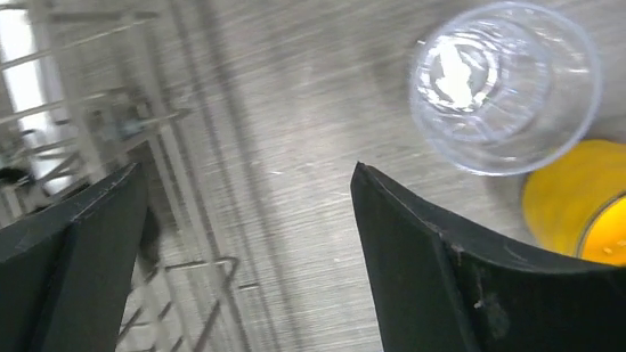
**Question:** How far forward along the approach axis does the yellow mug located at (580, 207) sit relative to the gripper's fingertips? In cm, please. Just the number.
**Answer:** 3.4

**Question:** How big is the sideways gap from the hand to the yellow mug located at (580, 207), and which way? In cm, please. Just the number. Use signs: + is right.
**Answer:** 17.7

